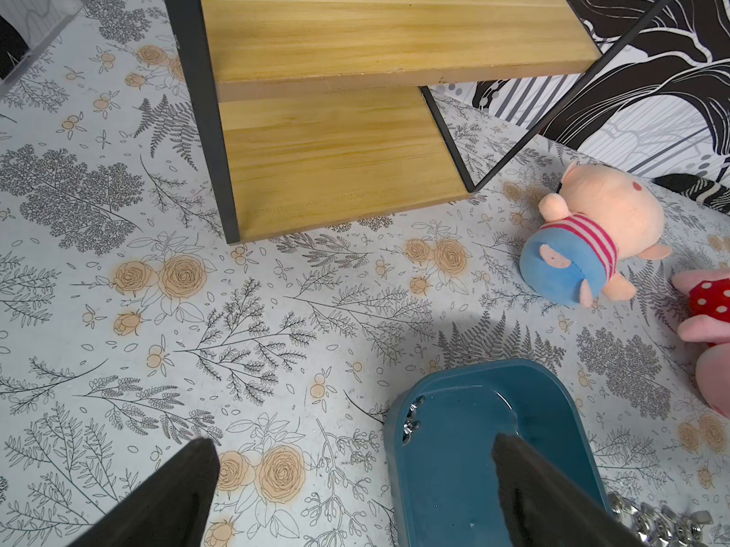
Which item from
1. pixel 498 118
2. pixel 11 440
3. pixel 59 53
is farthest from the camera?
pixel 498 118

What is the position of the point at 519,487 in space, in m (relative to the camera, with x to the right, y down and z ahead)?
(0.038, 0.050, 0.079)

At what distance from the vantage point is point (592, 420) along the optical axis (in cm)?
34.0

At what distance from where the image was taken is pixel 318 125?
355 millimetres

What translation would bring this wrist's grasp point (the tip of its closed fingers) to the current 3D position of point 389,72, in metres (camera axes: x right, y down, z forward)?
(0.019, -0.156, 0.079)

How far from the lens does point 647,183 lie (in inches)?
20.80

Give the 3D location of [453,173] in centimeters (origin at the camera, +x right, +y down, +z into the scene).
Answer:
(10.9, -11.7, 39.1)

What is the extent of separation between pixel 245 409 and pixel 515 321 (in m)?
0.290

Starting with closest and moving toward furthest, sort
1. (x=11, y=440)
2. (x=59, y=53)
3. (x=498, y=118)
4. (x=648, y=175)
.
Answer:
1. (x=11, y=440)
2. (x=59, y=53)
3. (x=498, y=118)
4. (x=648, y=175)

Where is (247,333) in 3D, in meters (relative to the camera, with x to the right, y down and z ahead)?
(-0.106, 0.050, 0.269)

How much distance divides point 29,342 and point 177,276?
111 millimetres

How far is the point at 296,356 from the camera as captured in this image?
27.5cm

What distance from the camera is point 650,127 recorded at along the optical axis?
46.8cm

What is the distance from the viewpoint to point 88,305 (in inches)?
9.47

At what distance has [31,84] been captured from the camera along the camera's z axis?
0.282m

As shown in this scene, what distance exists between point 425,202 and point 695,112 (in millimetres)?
405

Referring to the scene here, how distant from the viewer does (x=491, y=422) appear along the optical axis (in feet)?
0.991

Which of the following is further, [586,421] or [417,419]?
[586,421]

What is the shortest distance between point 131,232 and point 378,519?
0.315 m

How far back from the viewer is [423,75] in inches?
7.34

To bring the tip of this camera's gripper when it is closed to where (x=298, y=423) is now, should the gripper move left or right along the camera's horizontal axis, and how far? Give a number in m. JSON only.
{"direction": "left", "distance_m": 0.052}

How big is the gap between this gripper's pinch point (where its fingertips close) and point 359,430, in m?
0.192

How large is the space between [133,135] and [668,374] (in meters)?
0.649

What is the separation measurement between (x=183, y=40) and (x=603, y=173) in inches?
16.01

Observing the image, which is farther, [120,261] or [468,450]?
[468,450]

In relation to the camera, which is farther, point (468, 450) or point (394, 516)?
point (468, 450)

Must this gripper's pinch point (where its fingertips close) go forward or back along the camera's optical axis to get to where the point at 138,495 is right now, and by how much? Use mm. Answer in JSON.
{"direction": "back", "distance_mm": 27}
